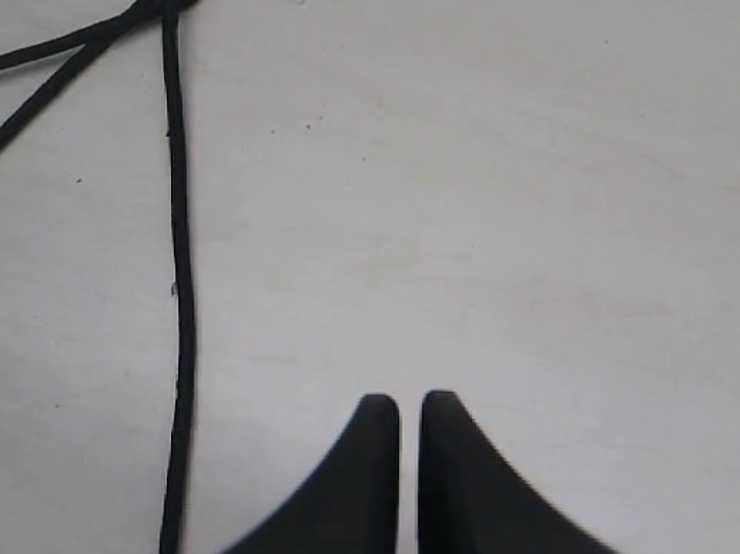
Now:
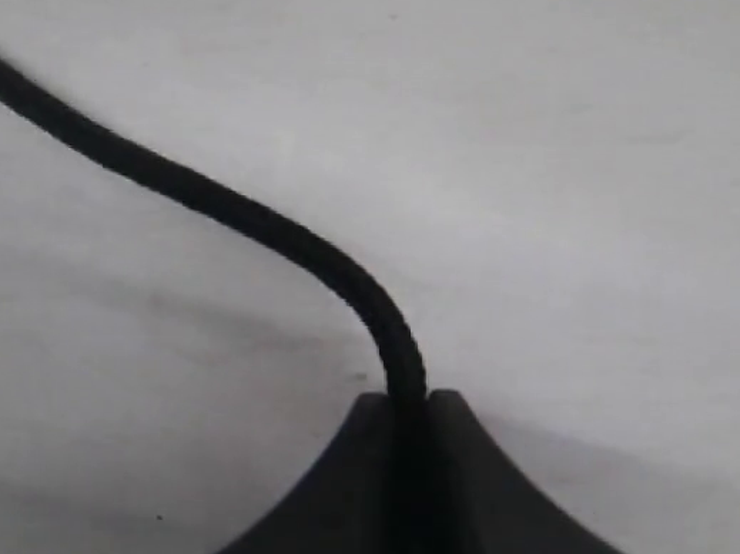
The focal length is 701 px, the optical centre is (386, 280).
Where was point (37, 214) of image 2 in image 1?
[269, 349]
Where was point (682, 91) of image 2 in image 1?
[661, 278]
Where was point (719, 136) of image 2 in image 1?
[691, 305]
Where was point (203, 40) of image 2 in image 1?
[362, 258]
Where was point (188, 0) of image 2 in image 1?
[356, 238]
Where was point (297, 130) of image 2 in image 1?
[412, 303]
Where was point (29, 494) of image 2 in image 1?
[248, 513]
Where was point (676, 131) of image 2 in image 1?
[659, 302]
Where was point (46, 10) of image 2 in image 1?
[283, 247]
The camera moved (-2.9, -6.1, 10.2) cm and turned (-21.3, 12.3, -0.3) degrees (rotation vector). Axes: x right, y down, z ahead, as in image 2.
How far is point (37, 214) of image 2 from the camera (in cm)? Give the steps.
In image 1: (269, 349)
Lens distortion: small
Corrected for the turn = (269, 349) rotated by (21.3, -12.3, 0.3) degrees = (97, 77)
Disparity in y = 77 - 214 = -137 px
Pixels from centre = 77 - 280 = -203 px
Depth = (focal length · move down - pixels from centre · move ahead) / disparity = (701 · (-6.1) - (-203) · 10.2) / (-137) = (-4276.1 - (-2070.6)) / (-137) = -2205.5 / (-137) = 16.1 cm
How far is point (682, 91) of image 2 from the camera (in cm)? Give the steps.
In image 1: (661, 278)
Lens distortion: small
Corrected for the turn = (661, 278) rotated by (21.3, -12.3, 0.3) degrees = (511, 13)
Disparity in x = 511 - 682 = -171 px
Pixels from centre = 511 - 386 = 125 px
Depth = (focal length · move right - pixels from centre · move ahead) / disparity = (701 · (-2.9) - 125 · 10.2) / (-171) = (-2032.9 - 1275) / (-171) = -3307.9 / (-171) = 19.3 cm
